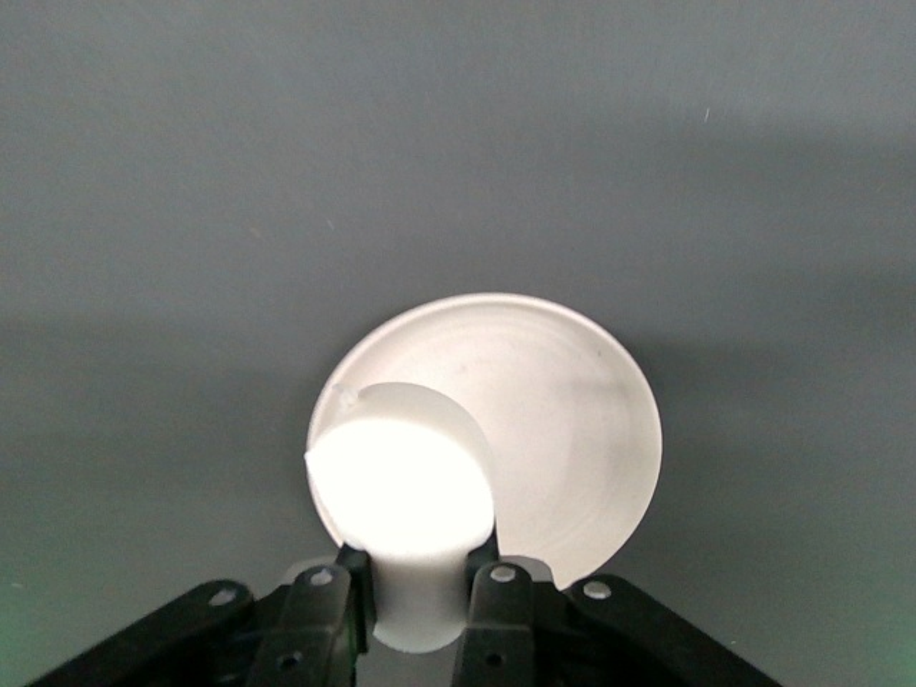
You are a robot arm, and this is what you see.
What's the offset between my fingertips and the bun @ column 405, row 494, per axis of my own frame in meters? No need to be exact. Left by 0.00m, then up by 0.03m, then back by 0.04m.
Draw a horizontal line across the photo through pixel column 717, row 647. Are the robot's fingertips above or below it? Above.
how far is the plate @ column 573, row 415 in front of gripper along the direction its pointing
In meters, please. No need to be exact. 0.17m.
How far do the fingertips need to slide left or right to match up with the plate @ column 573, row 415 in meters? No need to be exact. Right by 0.08m.
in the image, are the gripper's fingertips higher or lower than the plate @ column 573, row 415 Lower.
